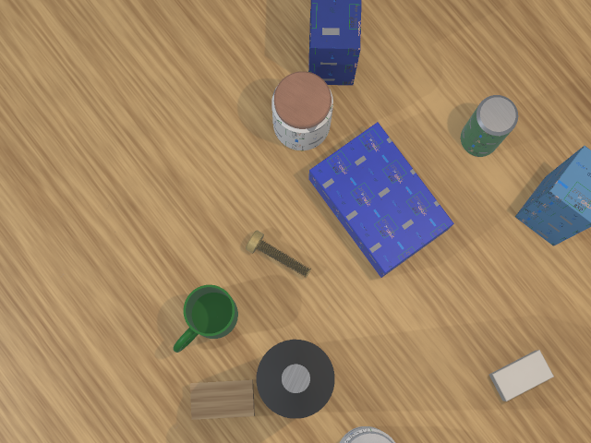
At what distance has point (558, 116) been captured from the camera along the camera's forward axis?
1.46 m

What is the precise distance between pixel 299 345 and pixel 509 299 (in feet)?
1.26

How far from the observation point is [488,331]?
55.61 inches

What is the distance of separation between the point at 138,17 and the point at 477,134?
0.50 m

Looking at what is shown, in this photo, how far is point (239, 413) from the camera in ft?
4.49

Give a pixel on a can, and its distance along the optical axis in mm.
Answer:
(488, 125), 1318 mm

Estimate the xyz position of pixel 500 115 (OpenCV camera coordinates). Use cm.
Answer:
(25.7, -13.3, 132.0)

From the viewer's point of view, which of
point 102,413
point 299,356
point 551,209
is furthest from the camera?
point 102,413

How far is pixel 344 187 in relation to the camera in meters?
1.38

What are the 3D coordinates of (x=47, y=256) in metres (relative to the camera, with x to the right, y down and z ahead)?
(-0.337, 0.047, 1.426)

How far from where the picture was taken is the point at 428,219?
137.0 cm

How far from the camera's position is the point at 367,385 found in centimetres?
140.1

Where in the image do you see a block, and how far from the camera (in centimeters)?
[521, 376], 137.7 centimeters

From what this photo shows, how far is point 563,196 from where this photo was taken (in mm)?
1242

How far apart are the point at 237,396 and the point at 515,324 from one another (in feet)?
1.26

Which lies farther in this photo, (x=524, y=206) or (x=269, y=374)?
(x=524, y=206)

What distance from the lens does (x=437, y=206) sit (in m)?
1.37

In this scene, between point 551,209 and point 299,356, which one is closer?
point 299,356

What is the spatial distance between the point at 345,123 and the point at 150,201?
291mm
